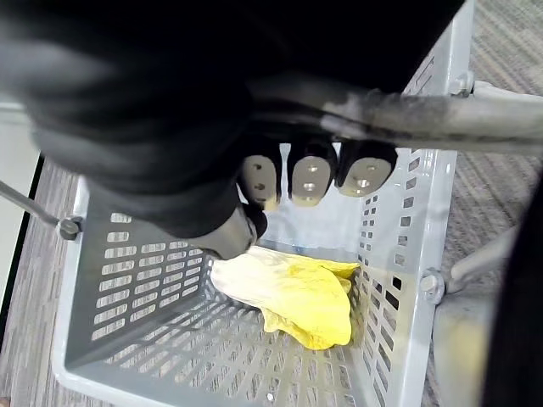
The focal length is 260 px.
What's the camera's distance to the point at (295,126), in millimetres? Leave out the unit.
76

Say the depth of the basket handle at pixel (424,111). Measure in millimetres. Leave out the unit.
67

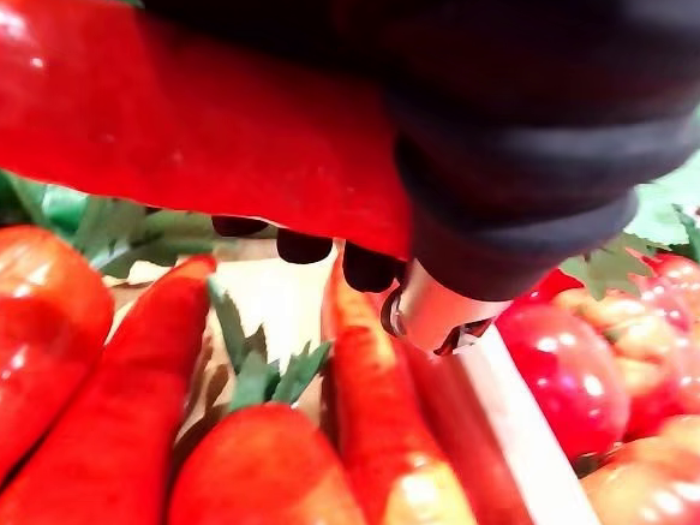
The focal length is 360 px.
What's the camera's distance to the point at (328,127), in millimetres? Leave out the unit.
73

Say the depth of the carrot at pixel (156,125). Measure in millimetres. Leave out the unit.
70

